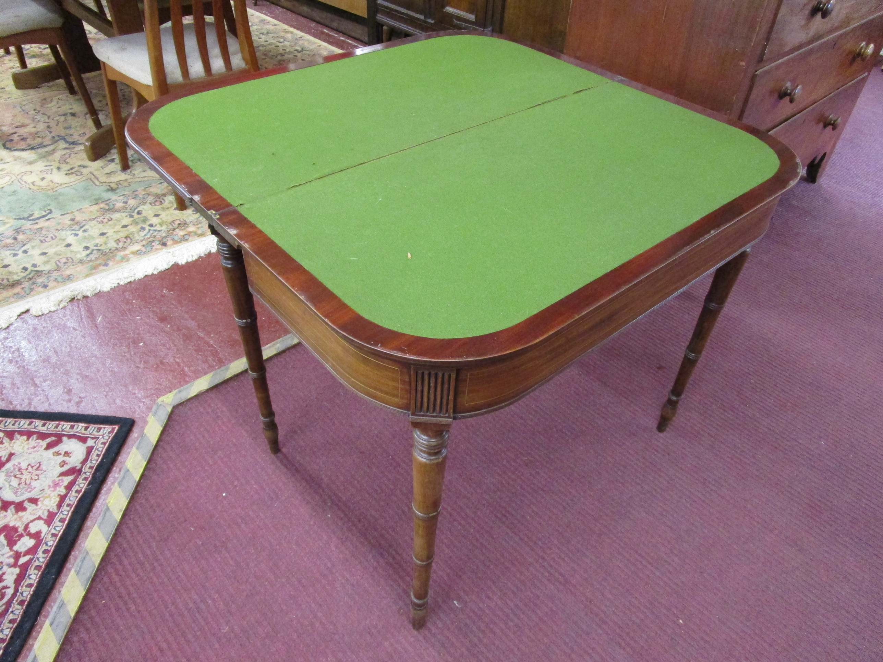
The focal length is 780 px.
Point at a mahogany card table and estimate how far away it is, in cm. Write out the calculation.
Position in the image: (460, 218)
Endpoints: (132, 144), (767, 223)
Apparent span = sqrt((767 - 132)**2 + (223 - 144)**2) = 640 px
Real span ~ 107.0 cm
Depth = focal length * real span / apparent span = 780 * 107.0 / 640 = 130.4 cm
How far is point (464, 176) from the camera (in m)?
1.34
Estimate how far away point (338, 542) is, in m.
1.67
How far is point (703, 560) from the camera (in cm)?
167.1
